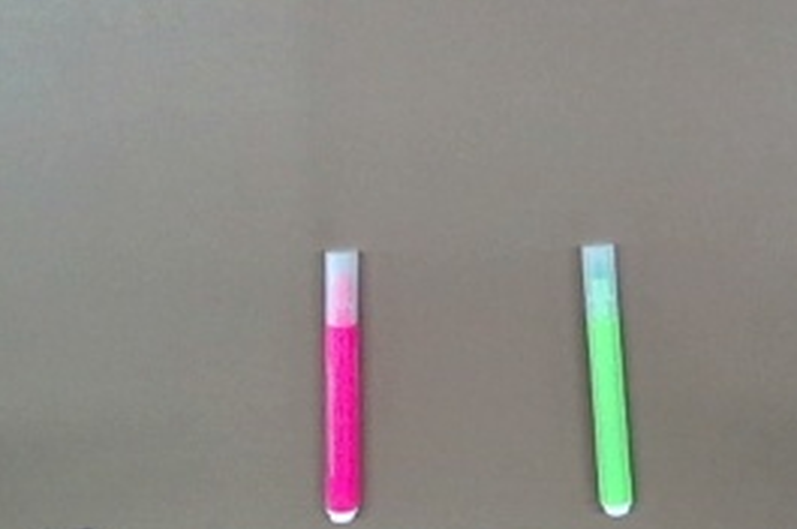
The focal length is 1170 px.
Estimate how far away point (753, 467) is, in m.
0.57
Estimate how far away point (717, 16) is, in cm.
56.0
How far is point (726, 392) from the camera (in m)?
0.57
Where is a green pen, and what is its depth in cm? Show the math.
Position in the image: (600, 259)
Opposite edges: (597, 244), (617, 514)
Span in pixels = √((617 - 597)² + (514 - 244)²) = 271 px
Physical span ≈ 13.2 cm
Depth = focal length · physical span / span in pixels = 1170 · 13.2 / 271 = 57.0 cm
